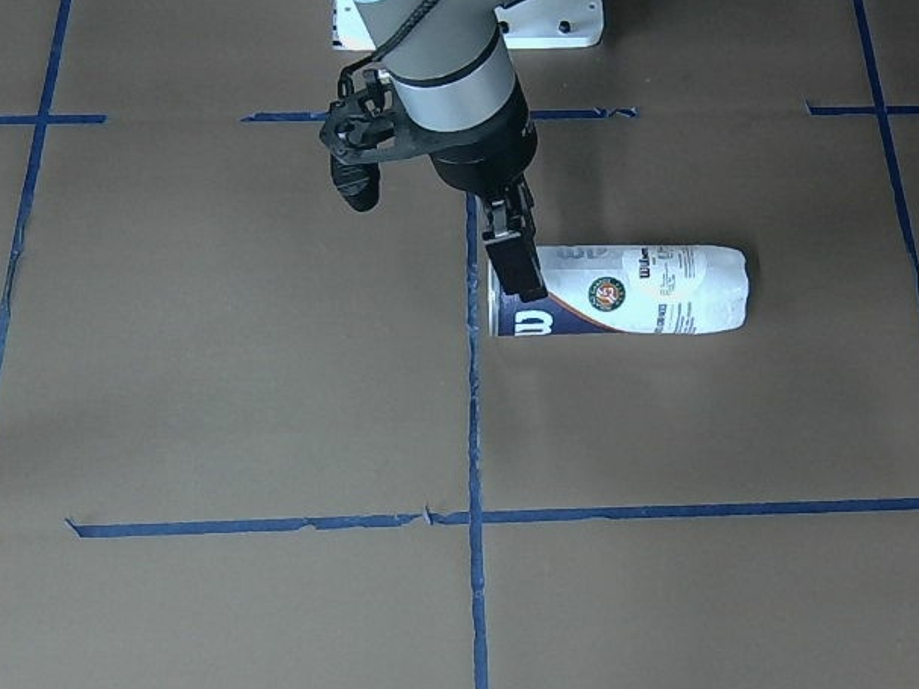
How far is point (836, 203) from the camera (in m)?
0.972
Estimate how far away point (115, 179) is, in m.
0.943
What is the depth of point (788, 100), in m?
1.019
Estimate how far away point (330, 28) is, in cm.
102.1
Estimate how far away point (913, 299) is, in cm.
93.2
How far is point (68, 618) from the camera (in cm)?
78.5
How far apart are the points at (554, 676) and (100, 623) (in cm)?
34.3
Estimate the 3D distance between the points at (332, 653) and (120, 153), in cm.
50.8
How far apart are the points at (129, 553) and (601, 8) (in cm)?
67.5
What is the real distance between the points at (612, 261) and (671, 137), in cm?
20.2
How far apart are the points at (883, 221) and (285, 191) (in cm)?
54.9
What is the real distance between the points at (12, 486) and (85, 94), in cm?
38.7
